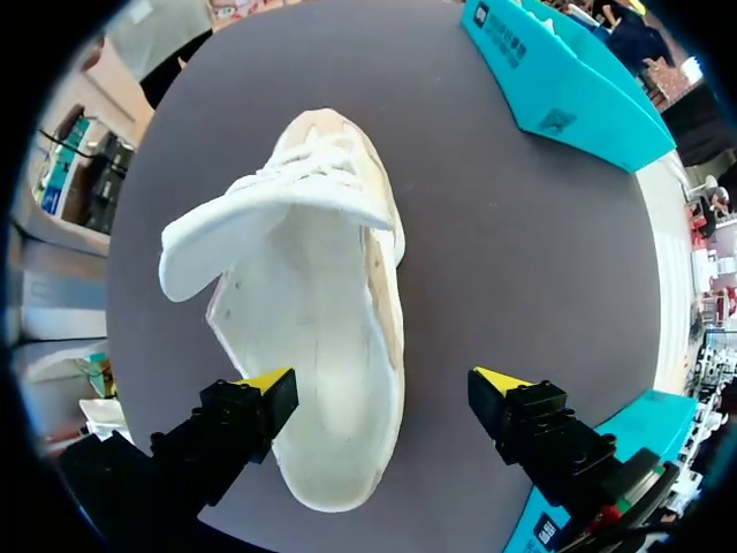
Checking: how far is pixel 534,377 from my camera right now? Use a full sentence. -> In this image, the depth of pixel 534,377 is roughly 20.3 cm.
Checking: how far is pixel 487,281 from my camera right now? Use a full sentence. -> In this image, the depth of pixel 487,281 is roughly 20.9 cm.
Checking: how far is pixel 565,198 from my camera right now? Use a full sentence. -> In this image, the depth of pixel 565,198 is roughly 22.2 cm.
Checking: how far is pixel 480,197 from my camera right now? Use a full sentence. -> In this image, the depth of pixel 480,197 is roughly 21.7 cm.
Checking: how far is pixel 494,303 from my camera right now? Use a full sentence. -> In this image, the depth of pixel 494,303 is roughly 20.8 cm.
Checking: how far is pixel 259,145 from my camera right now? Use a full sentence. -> In this image, the depth of pixel 259,145 is roughly 21.5 cm.
